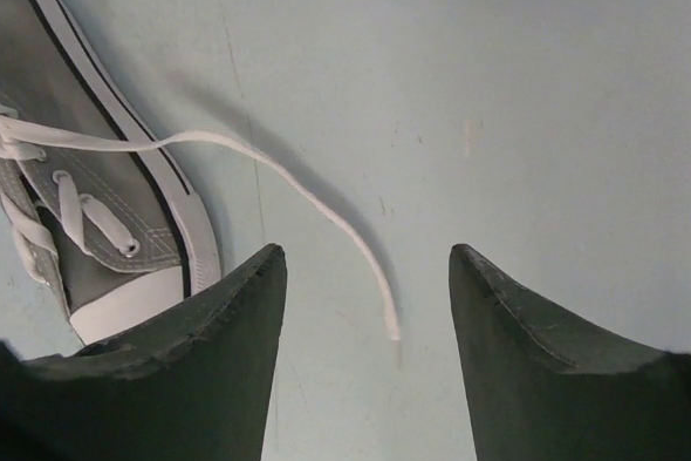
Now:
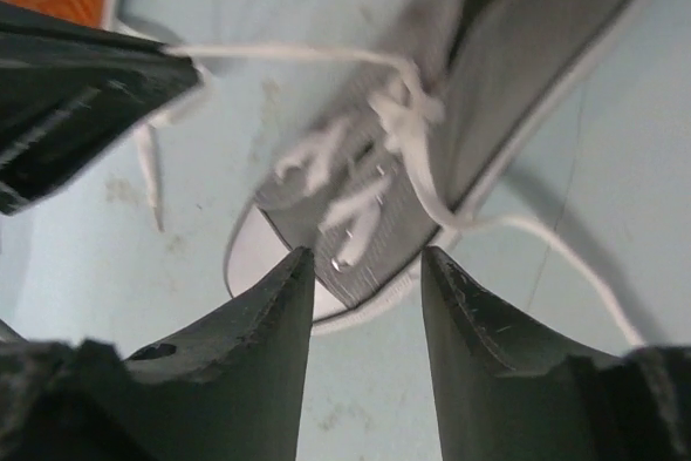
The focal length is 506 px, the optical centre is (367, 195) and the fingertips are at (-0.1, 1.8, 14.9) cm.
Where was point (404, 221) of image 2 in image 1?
[106, 174]
